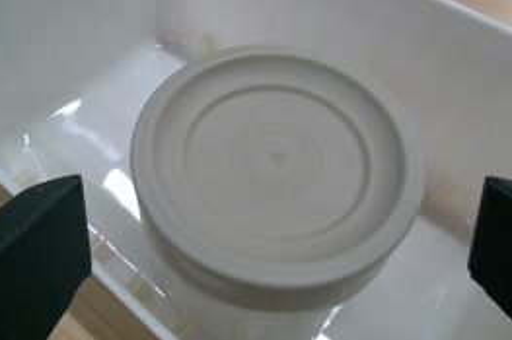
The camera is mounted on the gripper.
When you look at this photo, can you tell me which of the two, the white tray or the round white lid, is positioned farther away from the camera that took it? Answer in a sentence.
Between the white tray and the round white lid, the greater distance from the camera belongs to the white tray.

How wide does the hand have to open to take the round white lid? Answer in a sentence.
The estimated width of the round white lid is 2.9 inches.

